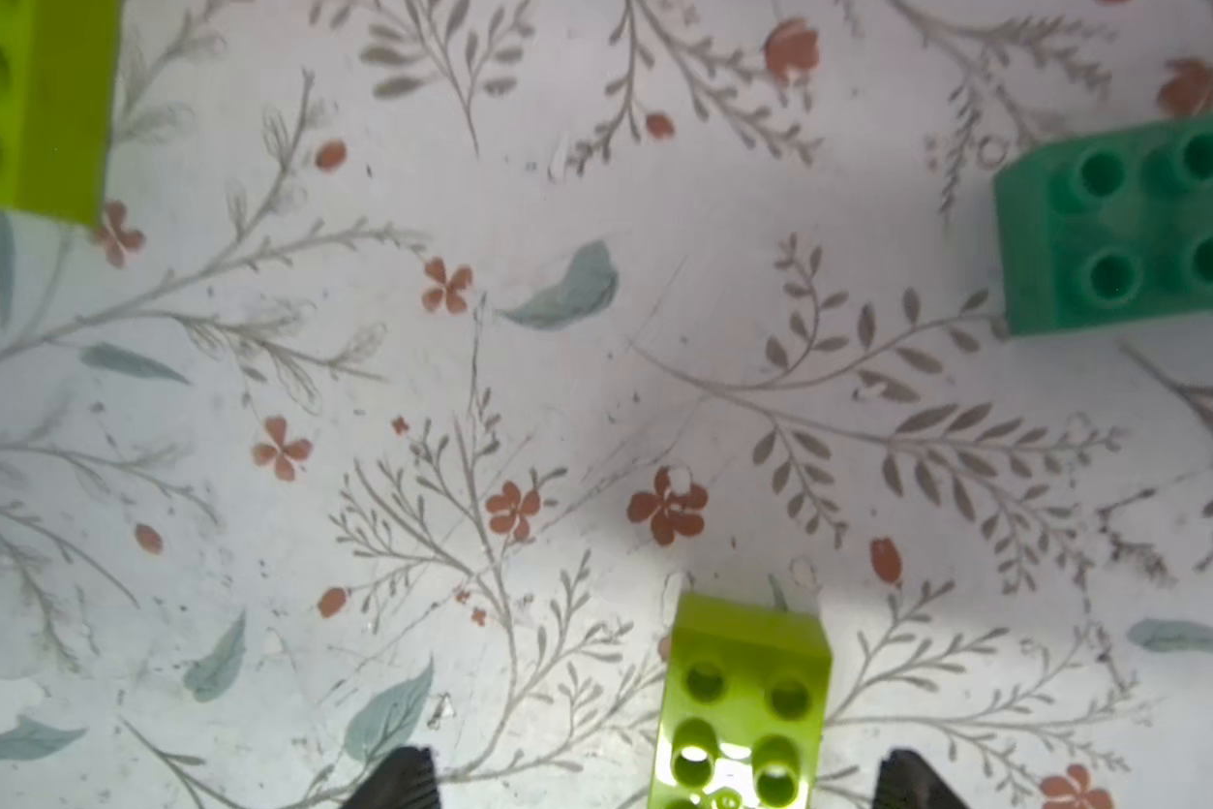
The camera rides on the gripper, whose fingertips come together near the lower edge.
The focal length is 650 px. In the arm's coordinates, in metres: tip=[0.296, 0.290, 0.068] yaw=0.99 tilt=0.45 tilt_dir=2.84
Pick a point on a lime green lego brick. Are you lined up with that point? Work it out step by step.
Lime green lego brick: pixel (750, 661)
Where the gripper would land: (681, 692)
Gap right in the image ~ 0.014 m
Gap up in the image ~ 0.007 m
Image right, in the arm's axes = (cos(yaw), sin(yaw)) = (cos(0.99), sin(0.99)) = (0.549, 0.836)
Image up, in the arm's axes = (-sin(yaw), cos(yaw)) = (-0.836, 0.549)
Move = gap right * image right + gap up * image up = 0.014 * (0.549, 0.836) + 0.007 * (-0.836, 0.549) = (0.002, 0.016) m
New position = tip + move = (0.296, 0.290) + (0.002, 0.016) = (0.298, 0.306) m
Distance to move = sqrt(0.002**2 + 0.016**2) = 0.016 m
Lined up (within 0.02 m)? 0.016 < 0.02, so yes
